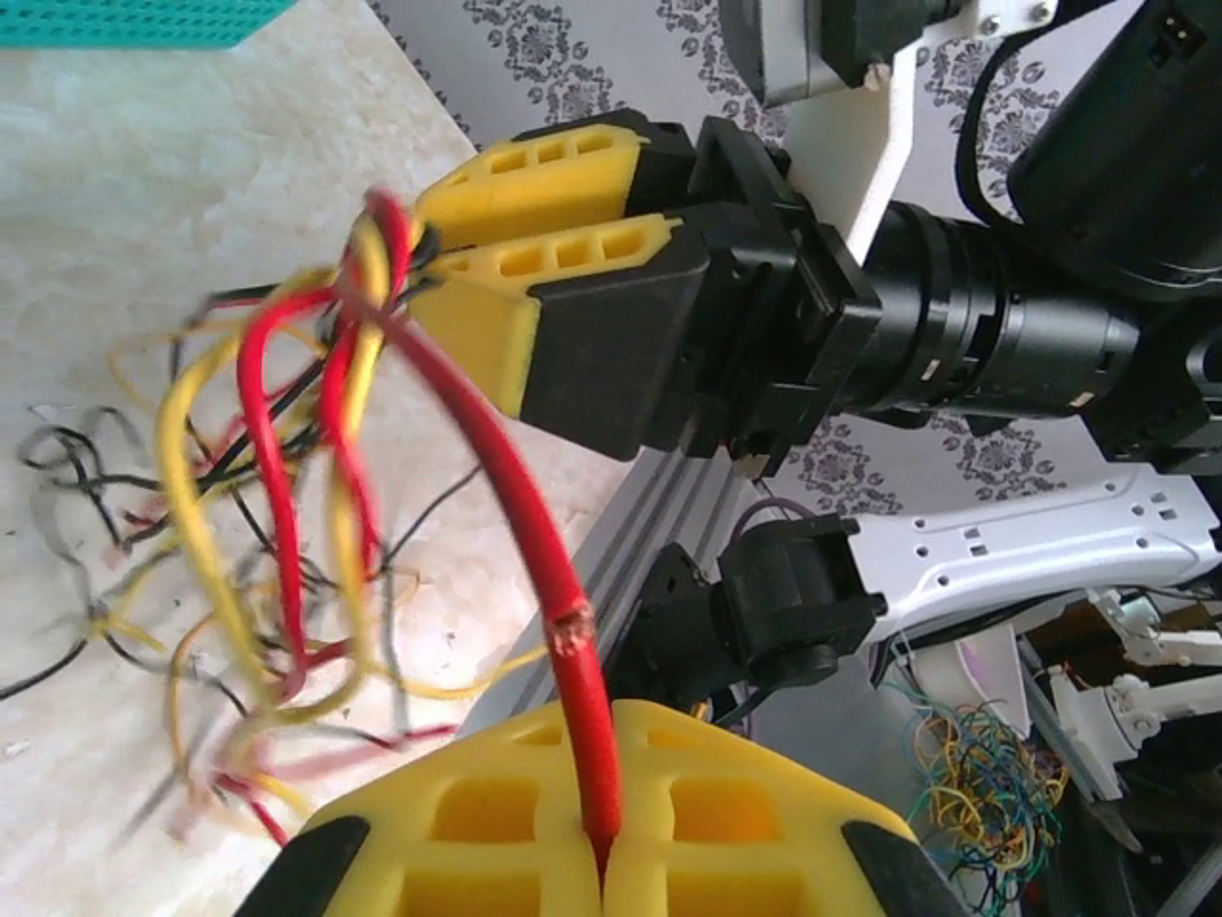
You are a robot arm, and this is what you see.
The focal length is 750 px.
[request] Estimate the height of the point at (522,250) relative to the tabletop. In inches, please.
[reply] It's 8.3 in up.
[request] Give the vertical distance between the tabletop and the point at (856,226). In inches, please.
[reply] It's 10.6 in up.
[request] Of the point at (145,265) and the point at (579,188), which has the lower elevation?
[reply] The point at (145,265) is lower.
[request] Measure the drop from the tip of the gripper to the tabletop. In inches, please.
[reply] The drop is 9.1 in.
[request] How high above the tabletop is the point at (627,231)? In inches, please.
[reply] Its height is 9.1 in.
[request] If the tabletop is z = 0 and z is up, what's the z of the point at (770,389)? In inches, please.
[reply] It's 9.4 in up.
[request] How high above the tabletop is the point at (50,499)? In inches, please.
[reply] It's 0.0 in up.
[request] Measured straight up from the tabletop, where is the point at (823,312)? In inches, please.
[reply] It's 10.1 in up.
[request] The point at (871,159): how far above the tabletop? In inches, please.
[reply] Its height is 11.0 in.
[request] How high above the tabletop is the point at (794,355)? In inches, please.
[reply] It's 9.7 in up.
